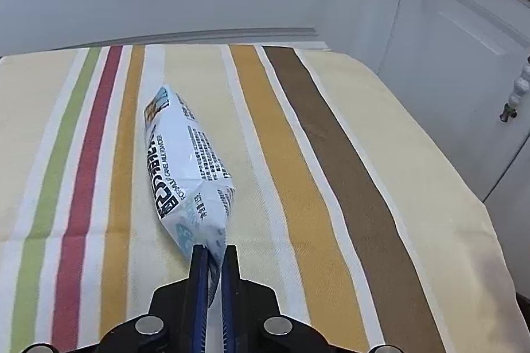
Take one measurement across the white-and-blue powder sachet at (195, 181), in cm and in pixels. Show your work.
Real size ≈ 3.5 cm
Opposite edges: (154, 206), (223, 165)
Apparent size = √((223 - 154)² + (206 - 165)²) = 80 px
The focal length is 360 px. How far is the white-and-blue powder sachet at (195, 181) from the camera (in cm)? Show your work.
Distance = focal length · real size / apparent size = 360 · 3.5 / 80 = 15.8 cm
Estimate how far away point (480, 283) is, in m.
0.143
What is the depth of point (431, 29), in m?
0.472
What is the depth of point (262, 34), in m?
0.591
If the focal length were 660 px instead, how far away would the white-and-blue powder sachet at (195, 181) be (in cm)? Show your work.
Distance = focal length · real size / apparent size = 660 · 3.5 / 80 = 28.9 cm
